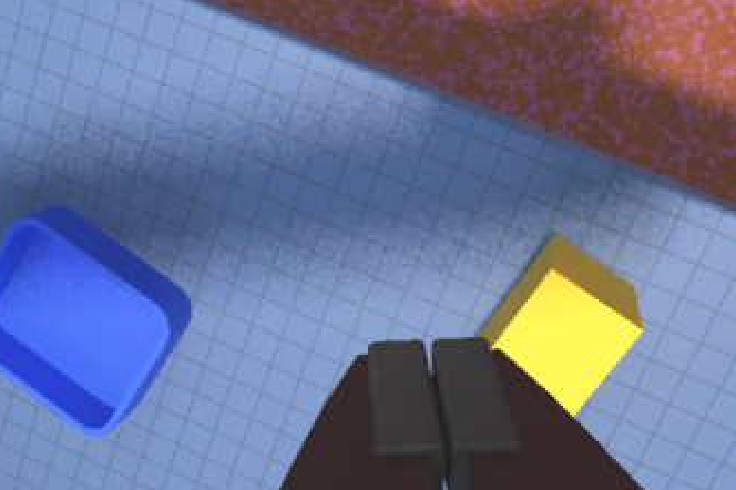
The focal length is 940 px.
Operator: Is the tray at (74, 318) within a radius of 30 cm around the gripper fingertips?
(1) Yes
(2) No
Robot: 2
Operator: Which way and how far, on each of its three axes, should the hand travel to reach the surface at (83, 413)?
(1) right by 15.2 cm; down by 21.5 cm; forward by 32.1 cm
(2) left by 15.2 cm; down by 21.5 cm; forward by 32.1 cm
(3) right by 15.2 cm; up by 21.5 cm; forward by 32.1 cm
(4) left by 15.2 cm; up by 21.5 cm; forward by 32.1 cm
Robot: 2
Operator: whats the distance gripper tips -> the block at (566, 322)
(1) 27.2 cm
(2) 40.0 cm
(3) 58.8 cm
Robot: 1
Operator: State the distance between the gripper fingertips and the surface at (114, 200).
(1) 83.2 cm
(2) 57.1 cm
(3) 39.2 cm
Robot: 3
